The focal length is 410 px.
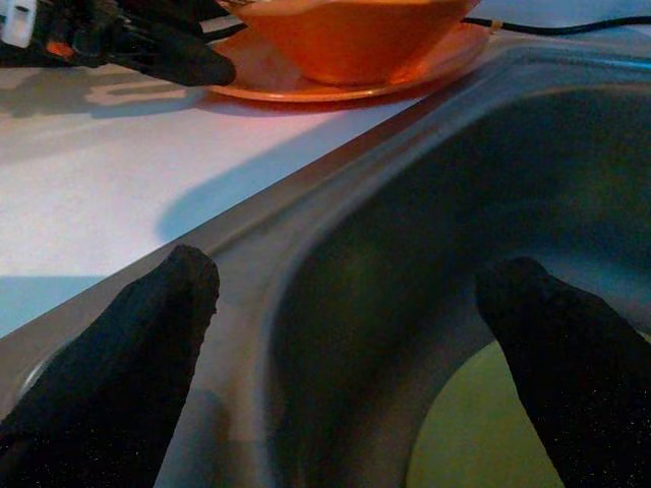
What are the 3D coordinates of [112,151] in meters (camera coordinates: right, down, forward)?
(-0.123, -0.051, 0.240)

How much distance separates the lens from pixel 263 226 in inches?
6.62

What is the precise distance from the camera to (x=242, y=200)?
0.183 meters

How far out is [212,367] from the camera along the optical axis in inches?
4.49

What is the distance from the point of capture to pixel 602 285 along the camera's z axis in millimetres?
319

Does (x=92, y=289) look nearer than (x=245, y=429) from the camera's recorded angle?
No

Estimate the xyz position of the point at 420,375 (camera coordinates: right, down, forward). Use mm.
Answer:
(65, 90, 266)

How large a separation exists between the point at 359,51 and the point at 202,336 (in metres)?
0.201

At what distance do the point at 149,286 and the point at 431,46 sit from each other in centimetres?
23.3

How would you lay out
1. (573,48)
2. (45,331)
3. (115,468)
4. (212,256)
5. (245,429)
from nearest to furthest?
(115,468) → (245,429) → (45,331) → (212,256) → (573,48)

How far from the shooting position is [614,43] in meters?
0.325

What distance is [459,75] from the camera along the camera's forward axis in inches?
11.55

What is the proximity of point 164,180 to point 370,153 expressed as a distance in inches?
4.25

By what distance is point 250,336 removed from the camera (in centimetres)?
12.4

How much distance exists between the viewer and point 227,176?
0.208 metres

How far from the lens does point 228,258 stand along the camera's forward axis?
153 millimetres

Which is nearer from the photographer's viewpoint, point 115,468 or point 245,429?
point 115,468

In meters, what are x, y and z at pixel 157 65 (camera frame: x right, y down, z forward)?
(-0.098, -0.103, 0.242)

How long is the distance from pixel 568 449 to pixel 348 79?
0.242 m

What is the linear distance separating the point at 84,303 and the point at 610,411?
14.4cm

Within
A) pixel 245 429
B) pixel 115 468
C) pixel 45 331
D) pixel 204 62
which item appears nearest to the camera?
pixel 115 468

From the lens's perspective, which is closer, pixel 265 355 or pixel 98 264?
pixel 265 355

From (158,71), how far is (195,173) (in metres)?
0.081
